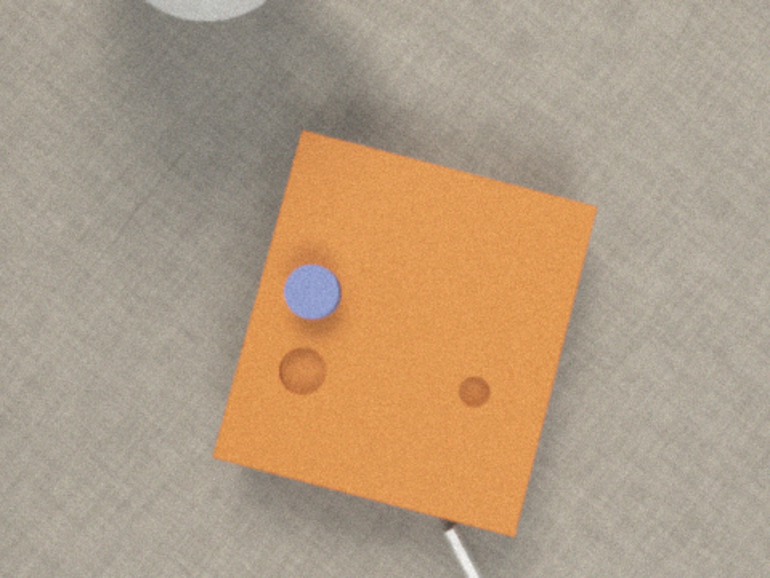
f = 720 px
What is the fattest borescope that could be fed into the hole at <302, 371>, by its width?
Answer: Approximately 1.6 cm
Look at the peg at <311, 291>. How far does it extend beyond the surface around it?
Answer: Approximately 0.8 cm
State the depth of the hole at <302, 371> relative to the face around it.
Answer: Approximately 0.4 cm
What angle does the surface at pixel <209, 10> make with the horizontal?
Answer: Approximately 90°
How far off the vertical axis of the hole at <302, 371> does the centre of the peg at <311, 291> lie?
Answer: Approximately 2.6 cm
